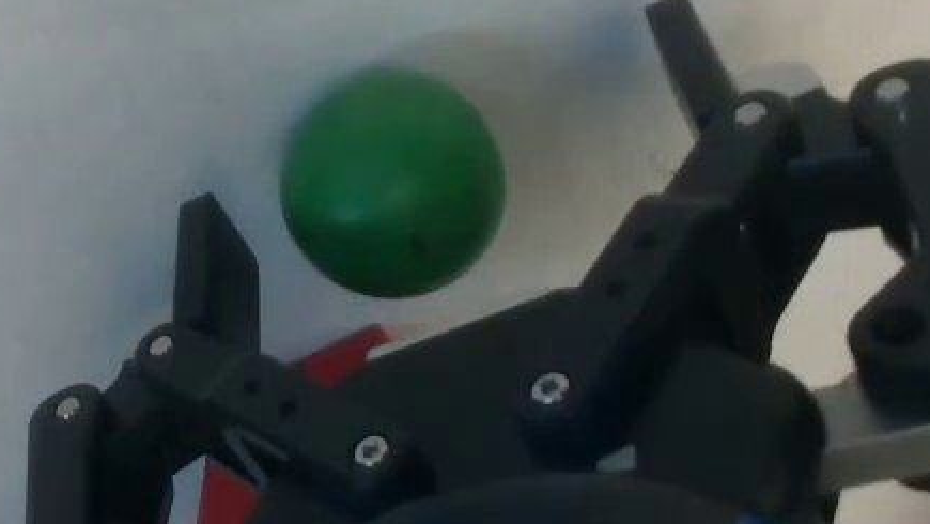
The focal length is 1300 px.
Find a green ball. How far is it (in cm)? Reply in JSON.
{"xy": [394, 178], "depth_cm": 23.2}
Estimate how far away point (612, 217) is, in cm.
28.2
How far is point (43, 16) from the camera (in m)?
0.256
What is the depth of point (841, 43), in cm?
25.2
